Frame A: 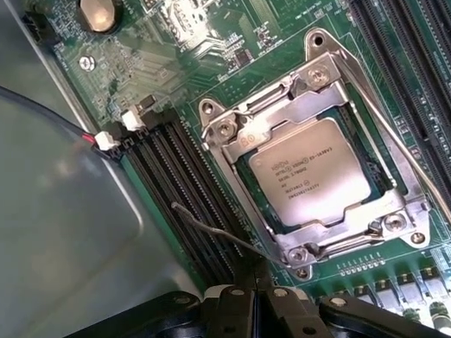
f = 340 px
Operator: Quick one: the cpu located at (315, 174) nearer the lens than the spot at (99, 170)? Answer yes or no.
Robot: Yes
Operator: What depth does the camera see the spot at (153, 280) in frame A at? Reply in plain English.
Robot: The distance between the camera and the spot at (153, 280) in frame A comes out to 180 mm.
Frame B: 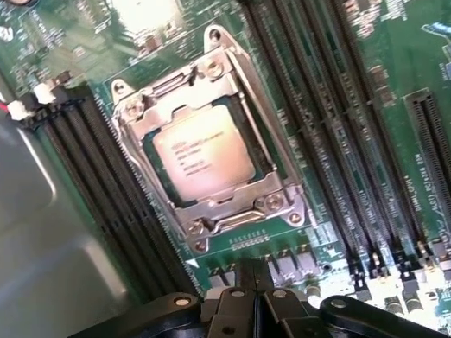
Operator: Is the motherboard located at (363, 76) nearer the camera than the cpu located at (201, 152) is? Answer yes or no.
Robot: Yes
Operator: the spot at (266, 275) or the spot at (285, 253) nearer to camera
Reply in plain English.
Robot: Between the spot at (266, 275) and the spot at (285, 253), the one closer to the camera is the spot at (266, 275).
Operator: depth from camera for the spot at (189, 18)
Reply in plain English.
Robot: The distance from the camera to the spot at (189, 18) is 155 mm.
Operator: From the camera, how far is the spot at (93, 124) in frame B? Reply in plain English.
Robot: Measured from the camera, the spot at (93, 124) in frame B is 182 mm away.
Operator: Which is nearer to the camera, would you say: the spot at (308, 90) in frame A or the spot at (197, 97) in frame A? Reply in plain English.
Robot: Comparing how far the spot at (308, 90) in frame A and the spot at (197, 97) in frame A are from the camera, the nearer is the spot at (308, 90) in frame A.
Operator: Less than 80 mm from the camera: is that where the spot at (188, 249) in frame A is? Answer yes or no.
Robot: No
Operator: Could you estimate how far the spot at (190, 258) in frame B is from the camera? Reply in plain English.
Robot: Along the camera's viewing axis, the spot at (190, 258) in frame B is 198 mm out.
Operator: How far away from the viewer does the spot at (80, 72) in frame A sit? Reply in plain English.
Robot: From where the picture was taken, the spot at (80, 72) in frame A is about 182 mm away.
